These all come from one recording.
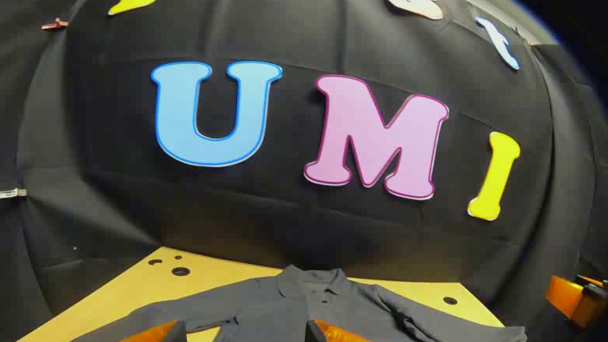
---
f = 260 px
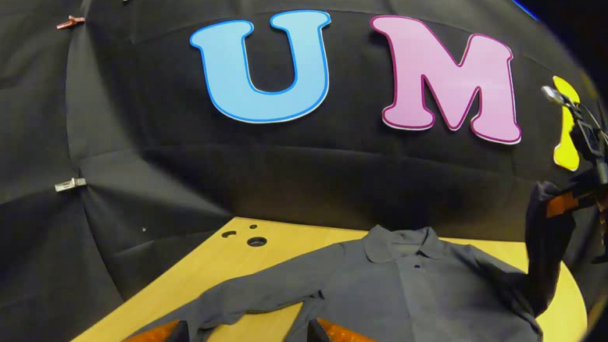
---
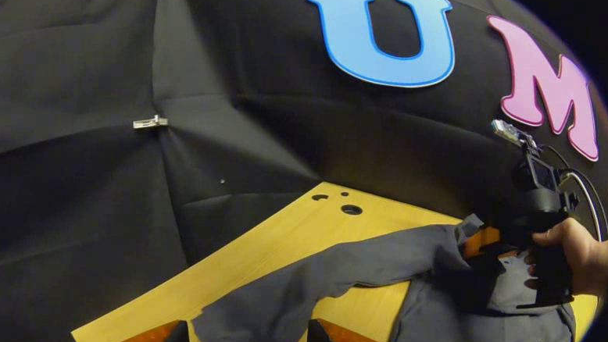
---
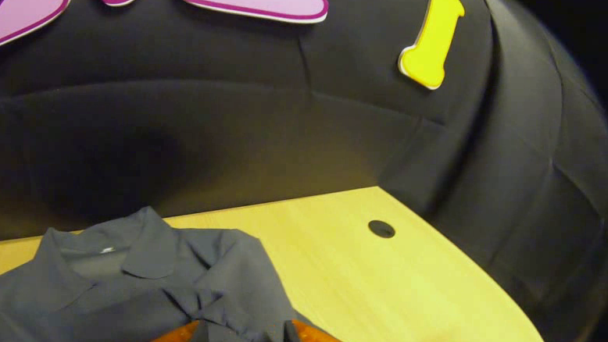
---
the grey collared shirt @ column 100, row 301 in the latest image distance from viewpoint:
16 centimeters
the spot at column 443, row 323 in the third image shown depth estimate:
25 centimeters
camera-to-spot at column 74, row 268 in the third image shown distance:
40 centimeters
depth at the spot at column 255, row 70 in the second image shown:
53 centimeters
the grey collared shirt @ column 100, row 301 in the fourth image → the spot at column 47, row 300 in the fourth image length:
8 centimeters
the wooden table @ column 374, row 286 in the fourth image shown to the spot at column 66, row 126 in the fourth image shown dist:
42 centimeters
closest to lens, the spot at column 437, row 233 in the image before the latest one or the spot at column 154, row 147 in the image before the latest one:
The spot at column 437, row 233 in the image before the latest one
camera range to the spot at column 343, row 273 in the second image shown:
46 centimeters
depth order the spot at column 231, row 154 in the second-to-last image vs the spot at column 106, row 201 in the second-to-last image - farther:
The spot at column 231, row 154 in the second-to-last image
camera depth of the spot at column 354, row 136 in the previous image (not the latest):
63 centimeters
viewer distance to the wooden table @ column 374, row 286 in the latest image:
30 centimeters
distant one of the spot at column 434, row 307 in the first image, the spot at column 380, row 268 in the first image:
The spot at column 380, row 268 in the first image
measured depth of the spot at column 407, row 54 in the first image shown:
55 centimeters
